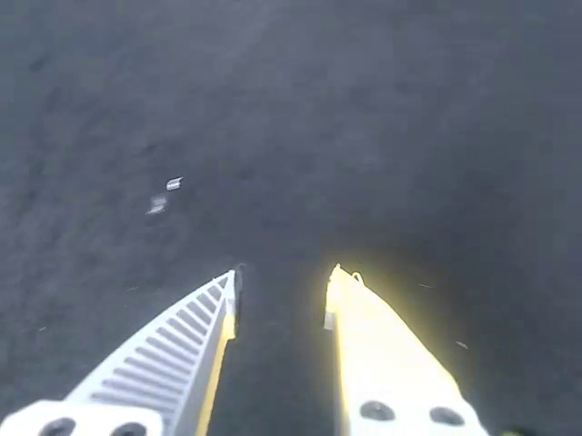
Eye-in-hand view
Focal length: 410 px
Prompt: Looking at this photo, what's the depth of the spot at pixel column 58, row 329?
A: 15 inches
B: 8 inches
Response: B

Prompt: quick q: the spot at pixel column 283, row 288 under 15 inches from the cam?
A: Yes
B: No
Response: A

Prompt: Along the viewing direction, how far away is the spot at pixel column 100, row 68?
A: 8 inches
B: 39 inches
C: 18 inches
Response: A

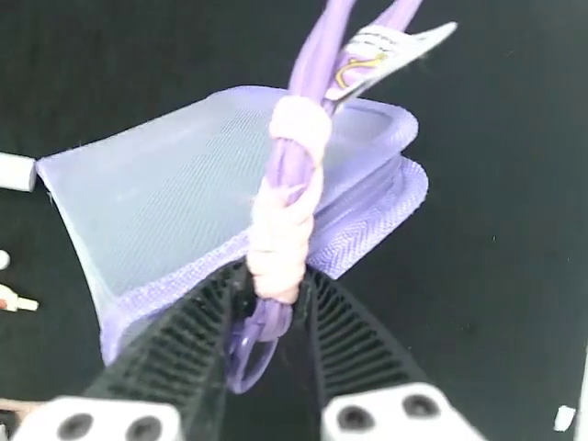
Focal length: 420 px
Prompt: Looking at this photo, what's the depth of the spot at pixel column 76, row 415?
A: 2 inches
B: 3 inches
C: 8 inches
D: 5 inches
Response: B

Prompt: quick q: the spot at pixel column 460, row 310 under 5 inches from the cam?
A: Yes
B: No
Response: B

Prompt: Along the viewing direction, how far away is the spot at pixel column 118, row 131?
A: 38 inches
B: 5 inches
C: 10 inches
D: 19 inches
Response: C

